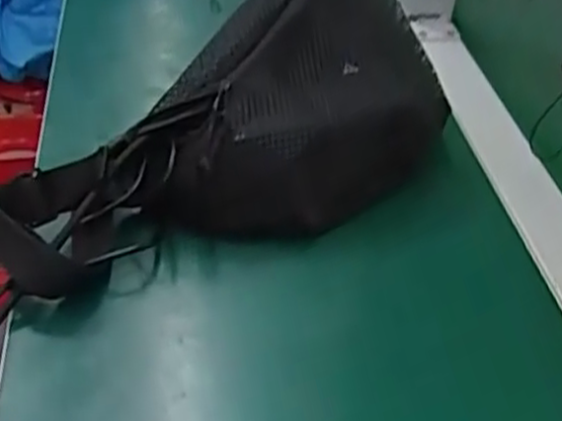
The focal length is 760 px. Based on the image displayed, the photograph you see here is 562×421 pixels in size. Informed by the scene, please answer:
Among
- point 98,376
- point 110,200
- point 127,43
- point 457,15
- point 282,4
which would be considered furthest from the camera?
point 457,15

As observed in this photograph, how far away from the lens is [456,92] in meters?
0.64

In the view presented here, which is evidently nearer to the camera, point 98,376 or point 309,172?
point 98,376

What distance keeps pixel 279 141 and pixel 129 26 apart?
0.21 m

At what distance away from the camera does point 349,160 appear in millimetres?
467

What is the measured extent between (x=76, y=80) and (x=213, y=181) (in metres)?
0.18

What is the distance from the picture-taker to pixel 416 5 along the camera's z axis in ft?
2.20

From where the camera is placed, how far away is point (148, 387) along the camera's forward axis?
1.187ft

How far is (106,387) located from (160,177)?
0.13 meters

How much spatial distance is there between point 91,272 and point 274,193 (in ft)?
0.38

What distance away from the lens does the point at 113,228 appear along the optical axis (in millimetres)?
451

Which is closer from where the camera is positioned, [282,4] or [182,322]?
[182,322]

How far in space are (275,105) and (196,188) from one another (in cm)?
6.6

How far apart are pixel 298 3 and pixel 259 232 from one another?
0.14m

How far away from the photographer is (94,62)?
0.56m

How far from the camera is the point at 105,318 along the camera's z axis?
396 mm

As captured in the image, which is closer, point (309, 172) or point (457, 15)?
point (309, 172)

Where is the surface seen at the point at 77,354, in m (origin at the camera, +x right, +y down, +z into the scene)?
(-0.103, 0.073, 0.375)

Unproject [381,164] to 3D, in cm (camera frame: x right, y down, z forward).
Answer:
(6.1, -2.8, 47.5)

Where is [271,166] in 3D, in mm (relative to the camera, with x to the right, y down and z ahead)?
(-6, -25, 445)

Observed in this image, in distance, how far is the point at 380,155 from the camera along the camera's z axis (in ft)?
1.56

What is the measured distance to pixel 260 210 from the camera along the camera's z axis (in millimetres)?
446

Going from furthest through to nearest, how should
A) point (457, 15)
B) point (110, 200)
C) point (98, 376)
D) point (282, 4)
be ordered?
point (457, 15) > point (282, 4) > point (110, 200) > point (98, 376)
